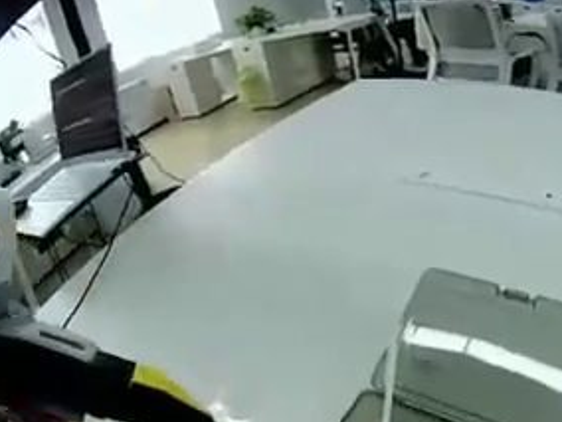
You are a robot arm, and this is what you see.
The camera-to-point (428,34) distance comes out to 2.09 m.
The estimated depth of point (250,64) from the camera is 4.06 m.
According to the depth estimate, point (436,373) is 0.28 m from the camera.
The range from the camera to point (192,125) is 4.56 m.
